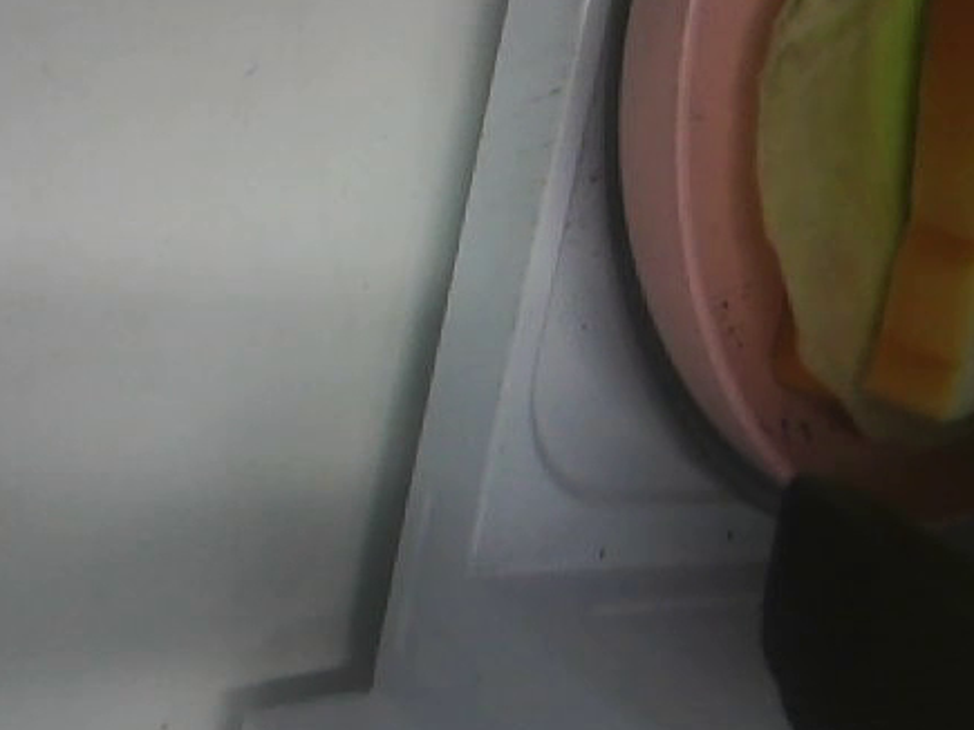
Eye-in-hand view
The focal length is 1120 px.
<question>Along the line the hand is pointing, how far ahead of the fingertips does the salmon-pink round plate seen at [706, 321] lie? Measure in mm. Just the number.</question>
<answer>115</answer>
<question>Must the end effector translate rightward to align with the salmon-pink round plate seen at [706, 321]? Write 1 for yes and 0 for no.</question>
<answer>1</answer>
